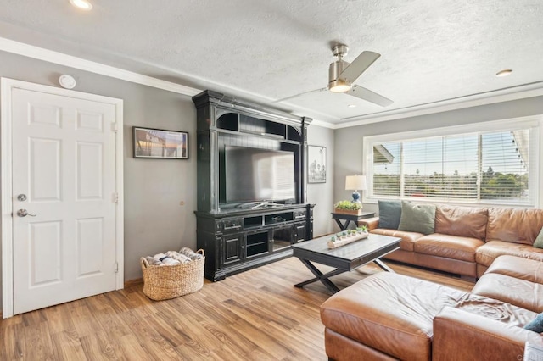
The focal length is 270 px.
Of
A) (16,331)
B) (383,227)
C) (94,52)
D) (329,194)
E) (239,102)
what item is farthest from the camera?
(329,194)

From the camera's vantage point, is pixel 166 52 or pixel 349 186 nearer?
pixel 166 52

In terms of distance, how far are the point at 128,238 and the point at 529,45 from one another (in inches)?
179

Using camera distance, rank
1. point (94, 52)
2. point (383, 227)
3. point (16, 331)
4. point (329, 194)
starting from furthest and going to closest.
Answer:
point (329, 194) → point (383, 227) → point (94, 52) → point (16, 331)

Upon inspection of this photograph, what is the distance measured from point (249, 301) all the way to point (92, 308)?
5.00 feet

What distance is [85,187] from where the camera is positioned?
2846mm

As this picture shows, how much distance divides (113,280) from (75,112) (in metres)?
1.85

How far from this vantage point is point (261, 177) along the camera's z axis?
4.19 metres

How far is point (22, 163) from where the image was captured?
2.50 m

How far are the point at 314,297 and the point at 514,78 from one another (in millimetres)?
3624

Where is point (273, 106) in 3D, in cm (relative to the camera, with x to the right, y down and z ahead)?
(4, -128, 466)

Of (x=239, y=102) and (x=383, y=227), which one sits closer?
(x=239, y=102)

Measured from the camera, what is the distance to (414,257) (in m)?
3.75

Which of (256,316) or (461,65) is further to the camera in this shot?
(461,65)

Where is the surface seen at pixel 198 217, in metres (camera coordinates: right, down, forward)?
(-1.00, 0.50, 3.66)

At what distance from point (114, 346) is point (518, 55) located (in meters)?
4.52

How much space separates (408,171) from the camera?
16.5ft

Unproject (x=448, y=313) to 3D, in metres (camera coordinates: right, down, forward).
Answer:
(0.88, 0.67, 1.35)

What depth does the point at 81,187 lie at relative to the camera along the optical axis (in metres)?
2.82

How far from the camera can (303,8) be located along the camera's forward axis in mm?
1969

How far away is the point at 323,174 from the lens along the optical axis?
579 cm

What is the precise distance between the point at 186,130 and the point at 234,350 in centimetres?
266

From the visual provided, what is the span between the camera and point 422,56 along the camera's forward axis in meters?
2.74
